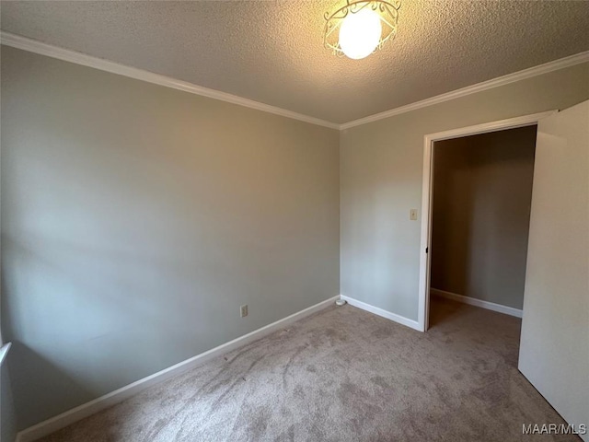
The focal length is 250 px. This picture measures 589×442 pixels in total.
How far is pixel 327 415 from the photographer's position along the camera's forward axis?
1680 millimetres

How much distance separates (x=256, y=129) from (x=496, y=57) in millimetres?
1944

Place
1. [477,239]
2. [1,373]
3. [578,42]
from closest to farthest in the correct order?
1. [1,373]
2. [578,42]
3. [477,239]

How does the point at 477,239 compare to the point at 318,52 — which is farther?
the point at 477,239

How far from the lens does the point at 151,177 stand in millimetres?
1896

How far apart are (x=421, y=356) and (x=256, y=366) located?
4.89 ft

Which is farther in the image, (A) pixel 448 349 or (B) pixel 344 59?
(A) pixel 448 349

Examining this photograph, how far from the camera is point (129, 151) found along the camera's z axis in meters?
1.79

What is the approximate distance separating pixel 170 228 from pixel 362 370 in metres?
1.98

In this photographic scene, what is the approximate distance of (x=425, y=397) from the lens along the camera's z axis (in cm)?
181

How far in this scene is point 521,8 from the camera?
1.27m

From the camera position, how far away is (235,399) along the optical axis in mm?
1830

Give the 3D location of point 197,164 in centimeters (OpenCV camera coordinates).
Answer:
(-82, -48, 212)

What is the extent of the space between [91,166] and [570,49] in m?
3.25

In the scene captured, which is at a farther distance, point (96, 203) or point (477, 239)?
point (477, 239)

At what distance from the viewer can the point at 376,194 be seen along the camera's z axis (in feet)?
9.78

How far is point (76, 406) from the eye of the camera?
66.4 inches

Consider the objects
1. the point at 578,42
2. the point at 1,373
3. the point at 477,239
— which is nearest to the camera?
the point at 1,373

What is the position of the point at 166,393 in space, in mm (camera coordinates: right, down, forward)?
(-978, 1315, 1898)

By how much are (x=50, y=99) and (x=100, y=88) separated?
0.29 meters

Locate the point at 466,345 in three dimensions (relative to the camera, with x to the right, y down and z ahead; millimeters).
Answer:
(1666, 1210, 2418)

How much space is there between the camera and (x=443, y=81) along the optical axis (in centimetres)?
206

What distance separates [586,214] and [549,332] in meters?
0.87
